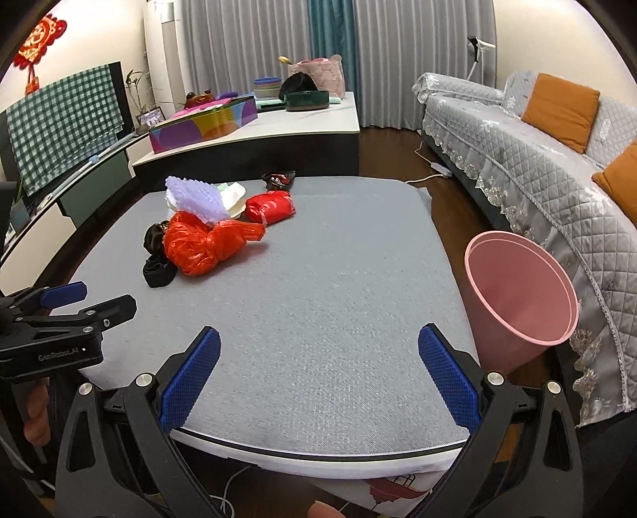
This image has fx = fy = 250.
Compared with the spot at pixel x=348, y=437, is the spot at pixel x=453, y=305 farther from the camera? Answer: Yep.
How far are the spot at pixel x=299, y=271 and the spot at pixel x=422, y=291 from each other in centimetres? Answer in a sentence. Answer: The distance from the spot at pixel x=299, y=271 to the spot at pixel x=422, y=291 is 14 centimeters.
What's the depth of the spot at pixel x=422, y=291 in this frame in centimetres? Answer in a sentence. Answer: Judging by eye, the spot at pixel x=422, y=291 is 26 centimeters from the camera.
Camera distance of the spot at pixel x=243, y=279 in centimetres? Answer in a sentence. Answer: The range from the camera to the spot at pixel x=243, y=279 is 29 centimeters.
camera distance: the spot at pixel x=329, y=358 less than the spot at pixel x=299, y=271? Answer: Yep.
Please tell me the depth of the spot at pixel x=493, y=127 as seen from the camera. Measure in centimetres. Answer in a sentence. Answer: The camera sees the spot at pixel x=493, y=127 at a depth of 62 centimeters.
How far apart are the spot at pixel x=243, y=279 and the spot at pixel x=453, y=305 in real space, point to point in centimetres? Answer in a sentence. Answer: A string stretched from the spot at pixel x=243, y=279 to the spot at pixel x=453, y=305 would measure 25 centimeters.
